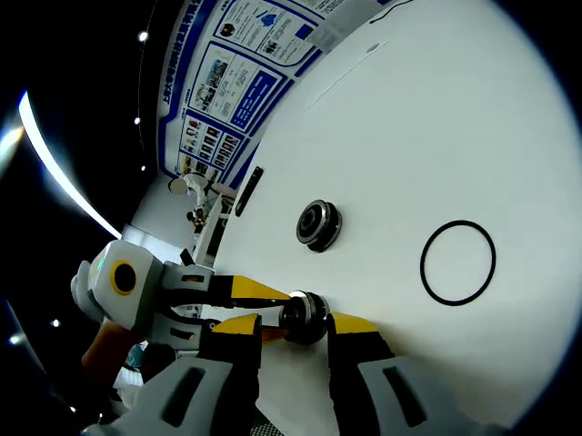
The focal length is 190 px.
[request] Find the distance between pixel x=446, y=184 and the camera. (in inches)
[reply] About 3.4 in
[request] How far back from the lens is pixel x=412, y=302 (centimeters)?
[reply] About 8.1 cm
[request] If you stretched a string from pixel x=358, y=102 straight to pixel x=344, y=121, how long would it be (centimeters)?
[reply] About 3.8 cm
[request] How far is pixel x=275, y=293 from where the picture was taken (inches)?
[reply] About 5.4 in
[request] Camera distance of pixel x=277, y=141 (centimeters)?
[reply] About 53.8 cm
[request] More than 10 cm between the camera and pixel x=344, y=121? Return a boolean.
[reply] True
